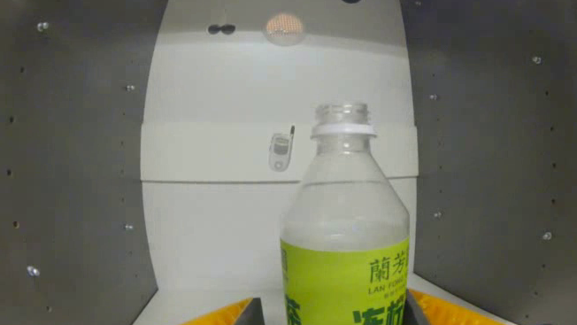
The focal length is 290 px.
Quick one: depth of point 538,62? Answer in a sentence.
That's 6.1 inches.
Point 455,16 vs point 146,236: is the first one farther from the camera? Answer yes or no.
No
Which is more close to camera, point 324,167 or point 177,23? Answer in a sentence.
Pretty sure it's point 324,167.
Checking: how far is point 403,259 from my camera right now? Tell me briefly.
About 4.3 inches.
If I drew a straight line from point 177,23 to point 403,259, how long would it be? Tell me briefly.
Around 16.4 inches, point to point.
